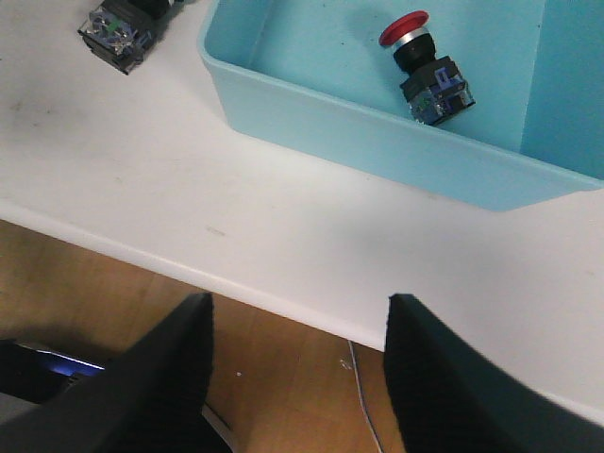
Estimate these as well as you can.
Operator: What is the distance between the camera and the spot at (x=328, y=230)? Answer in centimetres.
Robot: 33 cm
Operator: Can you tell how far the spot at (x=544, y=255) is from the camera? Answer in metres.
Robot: 0.35 m
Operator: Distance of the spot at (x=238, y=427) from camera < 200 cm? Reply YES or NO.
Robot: YES
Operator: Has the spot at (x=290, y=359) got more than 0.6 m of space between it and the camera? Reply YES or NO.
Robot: YES
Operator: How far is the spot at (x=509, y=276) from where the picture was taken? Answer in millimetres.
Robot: 342 mm
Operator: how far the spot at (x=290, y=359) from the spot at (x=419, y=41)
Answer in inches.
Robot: 32 in
